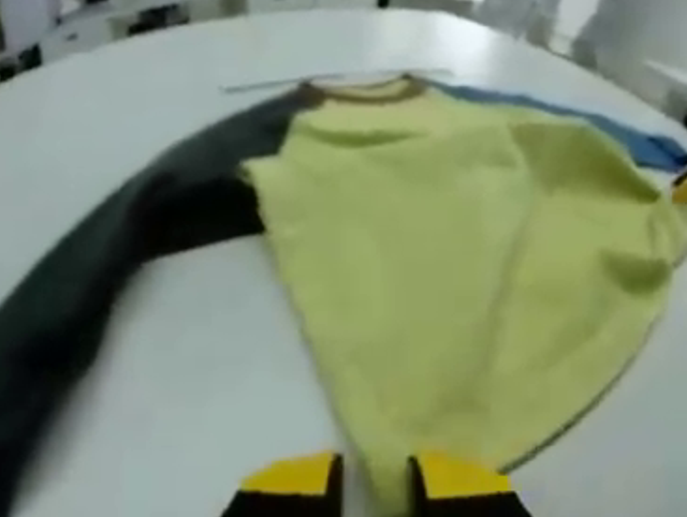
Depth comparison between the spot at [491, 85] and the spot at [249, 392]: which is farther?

spot at [491, 85]

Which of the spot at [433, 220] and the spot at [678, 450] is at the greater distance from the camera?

spot at [433, 220]

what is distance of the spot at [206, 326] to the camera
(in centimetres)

16.2

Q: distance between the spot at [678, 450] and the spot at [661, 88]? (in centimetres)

228.3

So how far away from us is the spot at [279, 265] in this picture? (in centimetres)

18.4

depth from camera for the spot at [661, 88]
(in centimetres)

147.0

